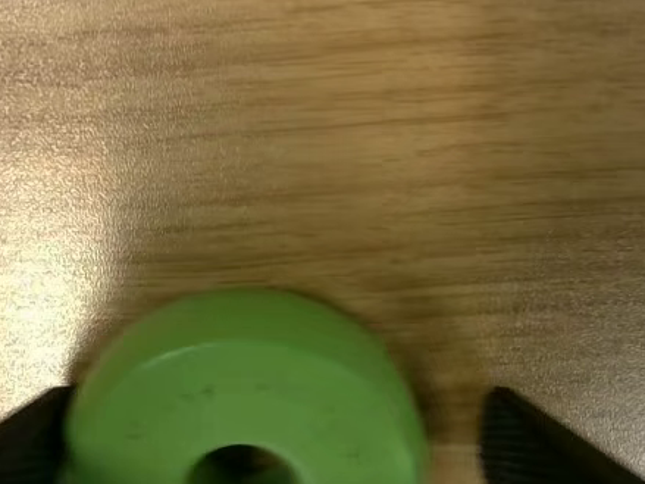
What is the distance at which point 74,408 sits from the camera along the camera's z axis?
3.12 inches

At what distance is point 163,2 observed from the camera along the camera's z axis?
8.0cm

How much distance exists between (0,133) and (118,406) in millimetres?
45

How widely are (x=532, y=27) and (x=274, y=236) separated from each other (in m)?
0.050

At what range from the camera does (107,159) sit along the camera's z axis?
0.280 feet

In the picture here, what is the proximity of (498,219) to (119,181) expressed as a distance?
6.0 centimetres

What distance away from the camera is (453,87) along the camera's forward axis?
0.284ft

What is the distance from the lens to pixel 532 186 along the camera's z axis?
91 mm

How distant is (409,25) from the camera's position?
0.275 ft

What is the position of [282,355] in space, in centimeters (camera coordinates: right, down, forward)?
(-0.5, 1.5, 7.5)

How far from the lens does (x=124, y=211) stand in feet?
0.287

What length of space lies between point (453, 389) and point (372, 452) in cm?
2.6

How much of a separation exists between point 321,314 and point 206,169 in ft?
0.092

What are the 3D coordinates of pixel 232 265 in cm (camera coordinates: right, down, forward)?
(-1.4, 0.4, 9.1)

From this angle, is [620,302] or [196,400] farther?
[620,302]

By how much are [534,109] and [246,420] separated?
0.203 ft

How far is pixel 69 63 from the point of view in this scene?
0.081 meters

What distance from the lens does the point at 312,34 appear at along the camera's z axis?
0.083 m

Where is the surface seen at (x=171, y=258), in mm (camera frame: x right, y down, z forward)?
(-24, 3, 90)
